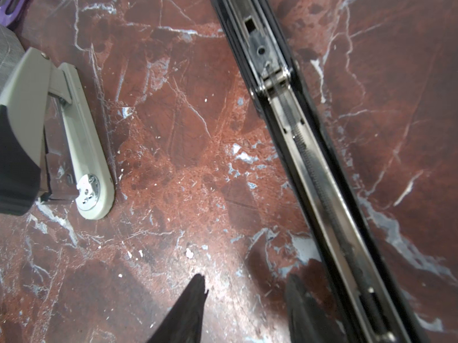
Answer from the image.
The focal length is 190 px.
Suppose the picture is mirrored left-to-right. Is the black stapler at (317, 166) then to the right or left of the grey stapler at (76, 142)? left
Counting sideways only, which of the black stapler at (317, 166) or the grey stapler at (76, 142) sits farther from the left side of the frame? the black stapler
